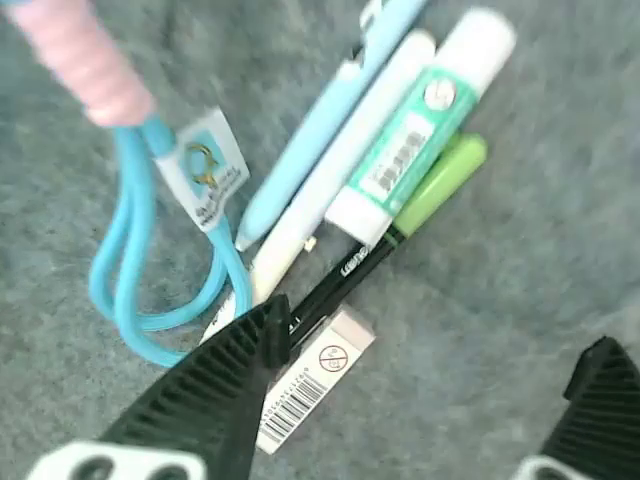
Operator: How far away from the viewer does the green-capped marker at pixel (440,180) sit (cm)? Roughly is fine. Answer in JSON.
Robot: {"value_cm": 15}
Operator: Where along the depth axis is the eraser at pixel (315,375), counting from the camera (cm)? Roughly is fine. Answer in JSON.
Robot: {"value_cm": 16}
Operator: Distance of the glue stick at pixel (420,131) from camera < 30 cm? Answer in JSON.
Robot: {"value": true}
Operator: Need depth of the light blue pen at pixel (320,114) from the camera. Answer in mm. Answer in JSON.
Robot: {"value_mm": 150}
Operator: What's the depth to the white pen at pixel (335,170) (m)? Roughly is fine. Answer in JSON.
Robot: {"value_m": 0.15}
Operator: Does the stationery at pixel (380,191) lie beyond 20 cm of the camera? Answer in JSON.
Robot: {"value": false}
